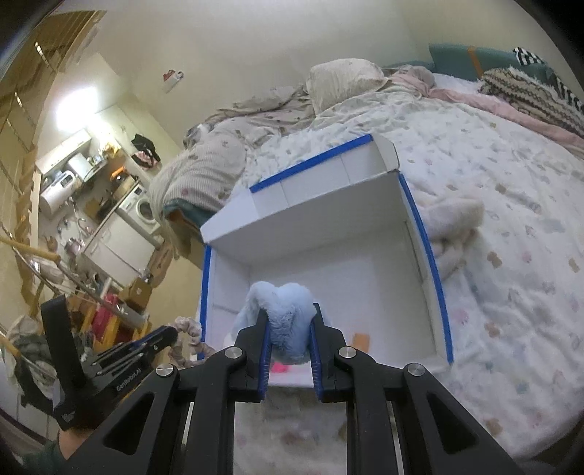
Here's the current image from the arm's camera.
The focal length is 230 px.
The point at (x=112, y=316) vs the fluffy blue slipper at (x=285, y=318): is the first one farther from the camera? Yes.
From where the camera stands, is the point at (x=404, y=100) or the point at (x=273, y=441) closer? Going with the point at (x=273, y=441).
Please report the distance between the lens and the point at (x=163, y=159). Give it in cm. It's 300.2cm away.
